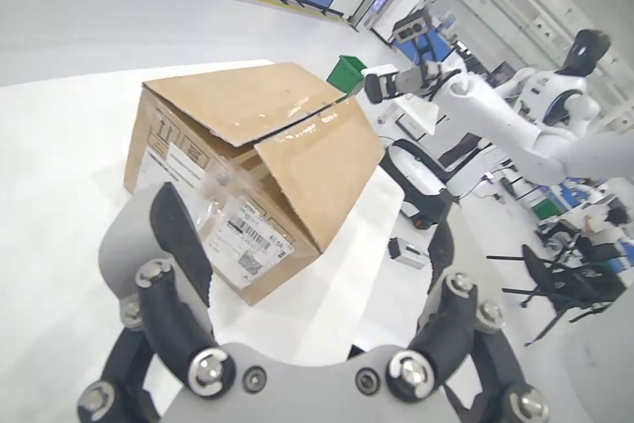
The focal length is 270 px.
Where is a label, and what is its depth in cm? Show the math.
Pixel: (244, 247)
Edge pixels: (220, 223), (267, 270)
Apparent size = √((267 - 220)² + (270 - 223)²) = 66 px
Real size ≈ 7.3 cm
Depth = focal length × real size / apparent size = 270 × 7.3 / 66 = 29.9 cm
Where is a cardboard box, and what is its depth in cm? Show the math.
Pixel: (274, 124)
Edge pixels: (170, 78), (335, 233)
Apparent size = √((335 - 170)² + (233 - 78)²) = 226 px
Real size ≈ 23.5 cm
Depth = focal length × real size / apparent size = 270 × 23.5 / 226 = 28.1 cm
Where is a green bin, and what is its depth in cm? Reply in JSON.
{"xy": [346, 76], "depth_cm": 203.1}
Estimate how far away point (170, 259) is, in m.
0.083
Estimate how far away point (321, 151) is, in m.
0.319
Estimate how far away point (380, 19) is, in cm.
492.3
